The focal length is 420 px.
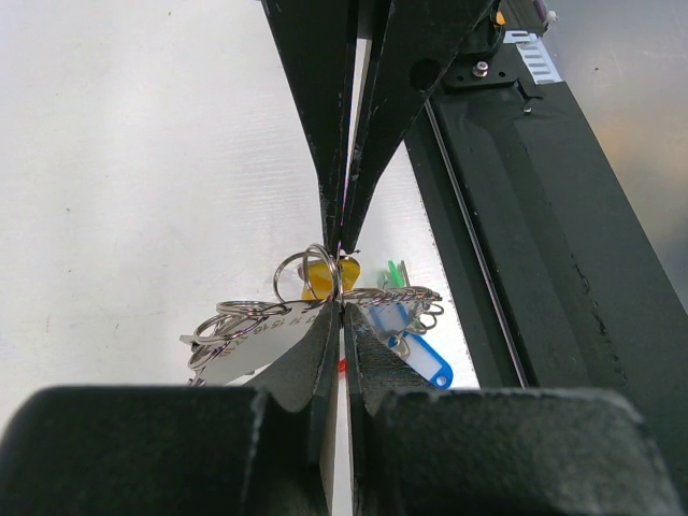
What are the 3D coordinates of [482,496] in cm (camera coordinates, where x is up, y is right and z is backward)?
(-1.6, 0.9, -2.9)

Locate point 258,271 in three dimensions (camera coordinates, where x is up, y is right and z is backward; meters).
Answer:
(-0.005, -0.060, -0.292)

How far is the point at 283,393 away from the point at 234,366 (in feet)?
0.305

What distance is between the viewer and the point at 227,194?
0.314 metres

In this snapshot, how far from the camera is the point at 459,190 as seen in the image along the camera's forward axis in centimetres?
33.7

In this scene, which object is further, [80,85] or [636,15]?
[636,15]

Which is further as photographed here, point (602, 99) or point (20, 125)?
point (602, 99)

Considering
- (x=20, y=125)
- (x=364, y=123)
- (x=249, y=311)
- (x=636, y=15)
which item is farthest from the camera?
(x=636, y=15)

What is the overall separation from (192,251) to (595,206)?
12.14 inches

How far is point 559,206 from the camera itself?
32.9 cm

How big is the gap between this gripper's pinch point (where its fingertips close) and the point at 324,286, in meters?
0.028

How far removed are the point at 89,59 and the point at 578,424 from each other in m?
0.442

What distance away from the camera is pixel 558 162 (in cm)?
34.6

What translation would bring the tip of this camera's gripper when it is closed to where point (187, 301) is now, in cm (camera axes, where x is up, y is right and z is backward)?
(-0.7, -10.4, -13.0)

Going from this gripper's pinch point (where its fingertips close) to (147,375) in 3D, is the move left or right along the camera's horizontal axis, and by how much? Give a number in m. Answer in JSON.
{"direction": "left", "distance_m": 0.121}

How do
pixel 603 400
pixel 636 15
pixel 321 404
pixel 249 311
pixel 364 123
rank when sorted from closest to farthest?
pixel 603 400, pixel 321 404, pixel 364 123, pixel 249 311, pixel 636 15

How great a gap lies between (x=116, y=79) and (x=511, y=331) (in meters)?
0.371

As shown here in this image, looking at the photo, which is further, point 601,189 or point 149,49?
point 149,49

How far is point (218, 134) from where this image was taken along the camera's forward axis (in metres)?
0.335

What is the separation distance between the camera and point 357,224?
149 mm

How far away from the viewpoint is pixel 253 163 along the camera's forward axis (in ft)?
1.071

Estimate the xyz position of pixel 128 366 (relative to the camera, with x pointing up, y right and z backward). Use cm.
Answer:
(-6.3, -13.5, -26.1)

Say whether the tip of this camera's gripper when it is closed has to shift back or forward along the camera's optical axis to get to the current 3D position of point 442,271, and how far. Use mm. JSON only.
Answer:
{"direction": "forward", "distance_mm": 154}

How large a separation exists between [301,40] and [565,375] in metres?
0.269

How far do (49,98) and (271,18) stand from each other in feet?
1.111

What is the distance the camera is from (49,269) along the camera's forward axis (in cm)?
28.1

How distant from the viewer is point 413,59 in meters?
0.100
